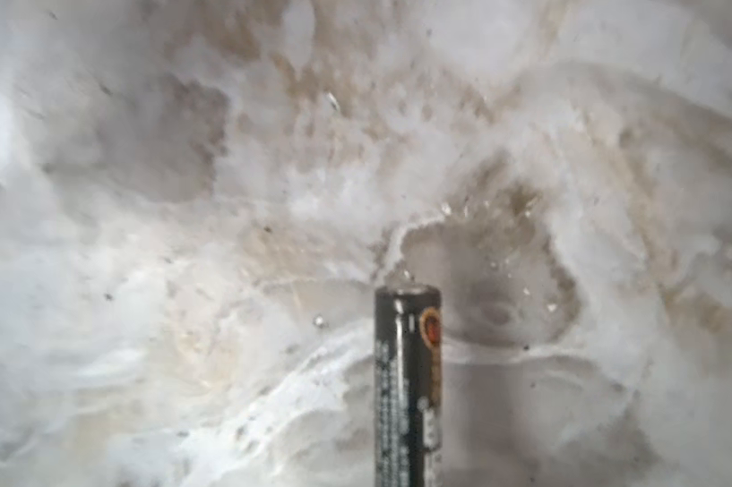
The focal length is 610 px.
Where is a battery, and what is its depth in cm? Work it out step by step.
Pixel: (407, 308)
Edges: (375, 442), (441, 442)
Apparent span = 441 − 375 = 66 px
True span ≈ 1.0 cm
Depth = focal length × true span / apparent span = 610 × 1.0 / 66 = 9.2 cm
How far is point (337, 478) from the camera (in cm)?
11.8
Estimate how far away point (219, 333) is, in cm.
11.9
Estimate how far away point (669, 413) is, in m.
0.115
